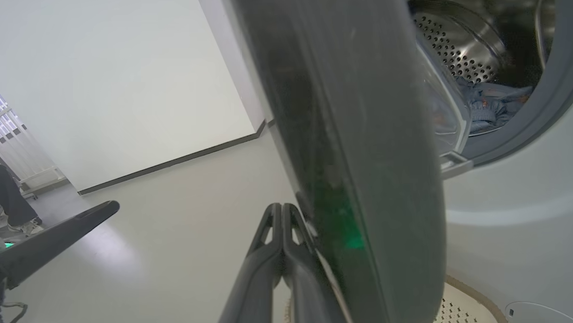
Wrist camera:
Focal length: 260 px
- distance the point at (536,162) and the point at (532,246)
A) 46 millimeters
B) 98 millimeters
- B)
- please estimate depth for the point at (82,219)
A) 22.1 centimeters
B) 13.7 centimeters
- A)
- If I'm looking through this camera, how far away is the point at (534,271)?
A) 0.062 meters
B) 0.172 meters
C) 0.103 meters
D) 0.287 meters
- D)
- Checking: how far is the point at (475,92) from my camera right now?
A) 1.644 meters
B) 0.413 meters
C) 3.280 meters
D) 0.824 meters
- B)
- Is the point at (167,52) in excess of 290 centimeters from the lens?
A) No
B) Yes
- A)
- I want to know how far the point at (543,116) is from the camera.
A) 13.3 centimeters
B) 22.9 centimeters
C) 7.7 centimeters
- B)
